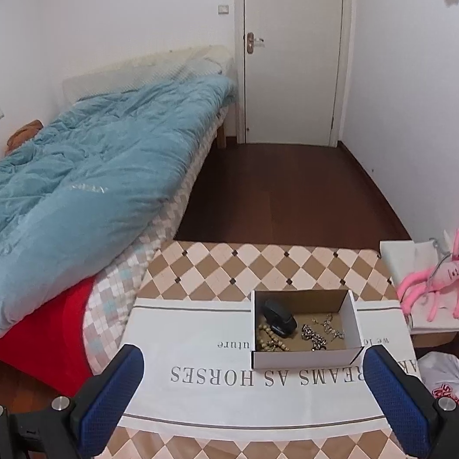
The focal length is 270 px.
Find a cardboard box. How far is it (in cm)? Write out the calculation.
Pixel: (306, 306)
Edges: (305, 290), (307, 368)
Size in pixels = sqrt((307 - 305)**2 + (368 - 290)**2) = 78 px
True size ~ 13.8 cm
Distance from the camera = focal length * true size / size in pixels = 270 * 13.8 / 78 = 47.8 cm
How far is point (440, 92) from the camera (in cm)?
77.6
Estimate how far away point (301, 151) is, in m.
2.175
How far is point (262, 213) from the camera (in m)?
1.509
